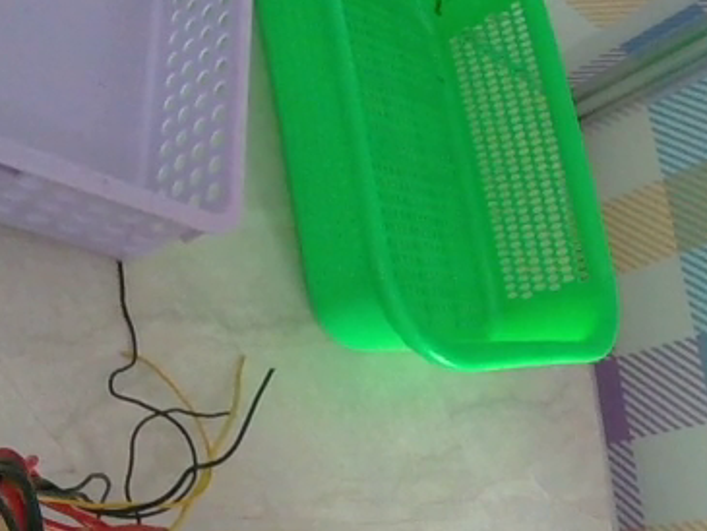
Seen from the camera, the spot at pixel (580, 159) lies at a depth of 0.59 m.
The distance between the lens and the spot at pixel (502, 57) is 0.64 m.
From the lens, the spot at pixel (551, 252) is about 0.60 m away.
